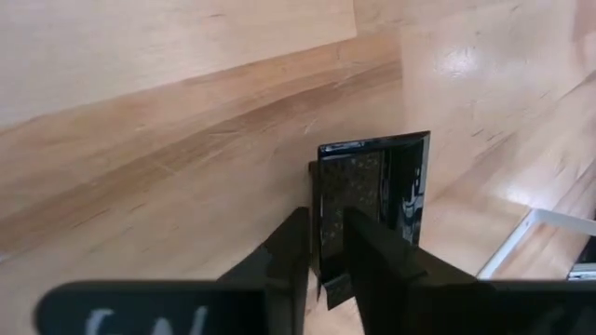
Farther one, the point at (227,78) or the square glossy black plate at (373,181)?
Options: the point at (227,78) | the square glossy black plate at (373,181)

the square glossy black plate at (373,181)

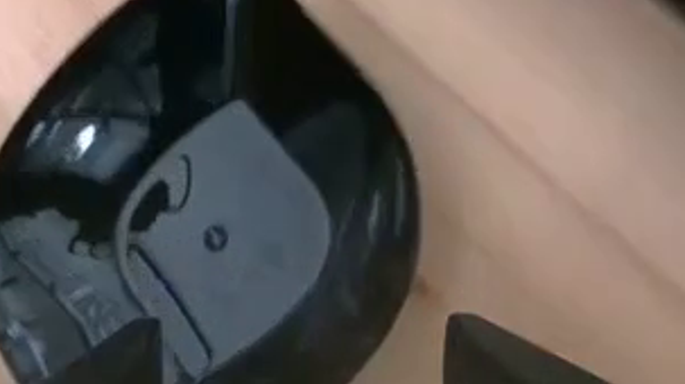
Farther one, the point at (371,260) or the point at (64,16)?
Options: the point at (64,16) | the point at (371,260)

the point at (64,16)

